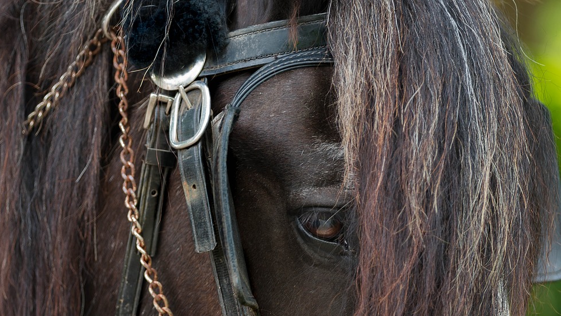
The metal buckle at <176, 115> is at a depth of 25.5 inches.
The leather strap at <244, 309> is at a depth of 25.2 inches.
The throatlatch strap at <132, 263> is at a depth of 27.3 inches.
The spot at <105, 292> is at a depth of 28.2 inches.
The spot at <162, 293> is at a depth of 26.6 inches.
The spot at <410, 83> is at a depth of 23.0 inches.
